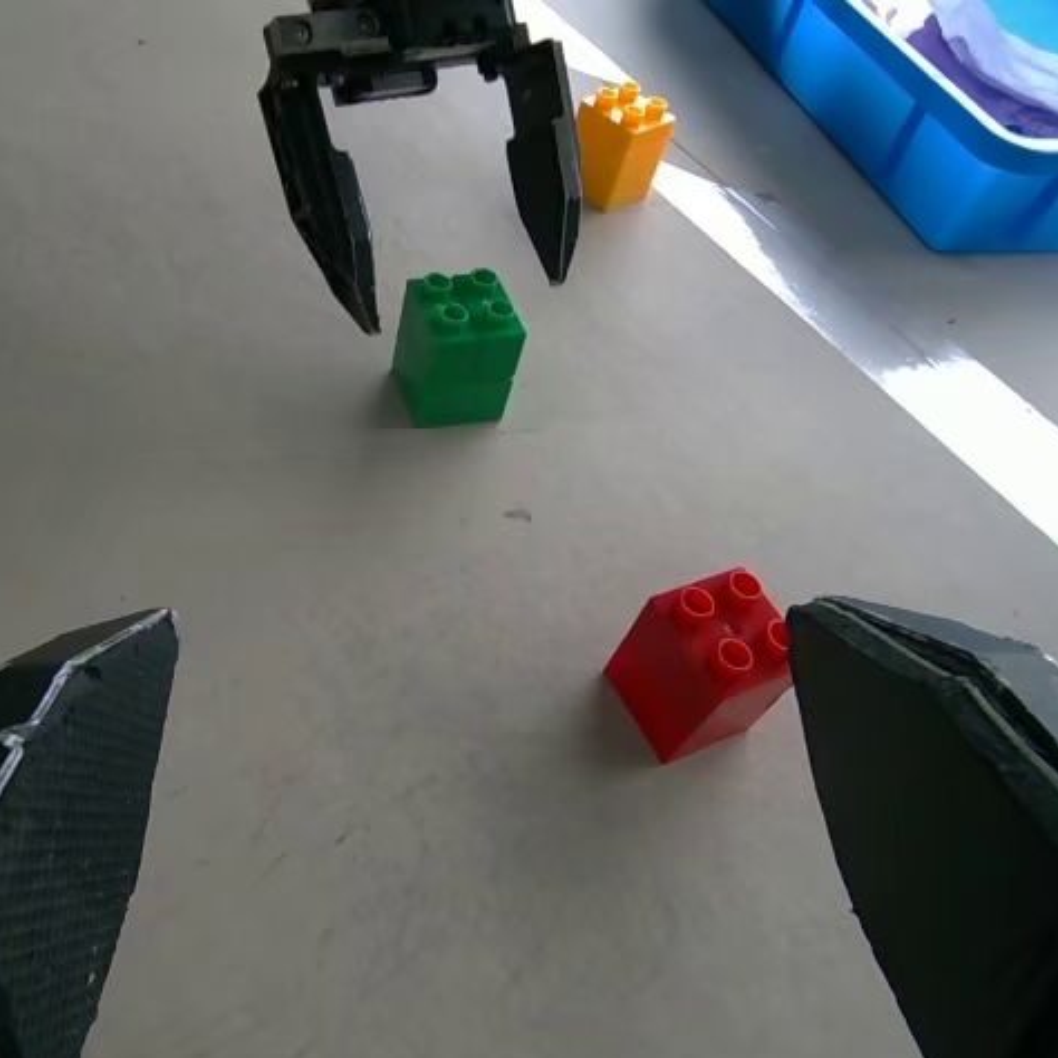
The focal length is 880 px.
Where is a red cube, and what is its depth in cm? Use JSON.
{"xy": [699, 668], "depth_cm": 20.3}
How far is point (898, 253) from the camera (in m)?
0.378
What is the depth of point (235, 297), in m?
0.306
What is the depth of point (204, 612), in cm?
23.0
